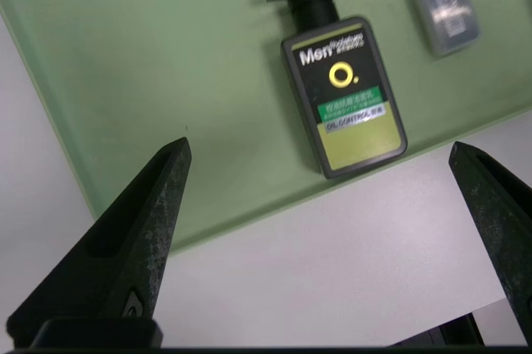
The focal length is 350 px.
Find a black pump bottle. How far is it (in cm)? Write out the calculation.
Pixel: (344, 92)
Opposite edges: (294, 87), (381, 59)
Apparent span = sqrt((381 - 294)^2 + (87 - 59)^2) = 91 px
Physical span: about 6.1 cm
Distance from the camera = focal length * physical span / apparent span = 350 * 6.1 / 91 = 23.5 cm
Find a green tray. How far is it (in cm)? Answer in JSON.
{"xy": [108, 72], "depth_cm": 26.6}
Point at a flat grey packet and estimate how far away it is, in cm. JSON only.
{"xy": [442, 12], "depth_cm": 25.6}
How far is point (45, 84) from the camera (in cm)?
26.5
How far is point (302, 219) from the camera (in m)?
0.279
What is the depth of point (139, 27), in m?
0.265
